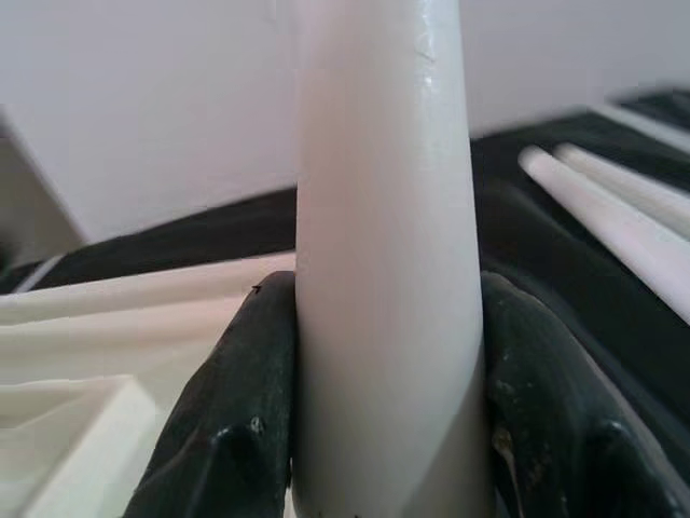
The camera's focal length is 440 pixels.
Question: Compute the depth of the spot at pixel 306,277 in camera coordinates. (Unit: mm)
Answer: ~74 millimetres

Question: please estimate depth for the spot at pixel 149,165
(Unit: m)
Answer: ~0.503 metres

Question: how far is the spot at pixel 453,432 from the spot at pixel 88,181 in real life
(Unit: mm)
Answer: ~570 millimetres

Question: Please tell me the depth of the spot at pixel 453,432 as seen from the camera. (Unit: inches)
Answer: ~2.5 inches

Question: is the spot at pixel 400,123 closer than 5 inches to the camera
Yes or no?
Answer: Yes

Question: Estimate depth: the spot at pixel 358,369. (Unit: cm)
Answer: ~6.6 centimetres

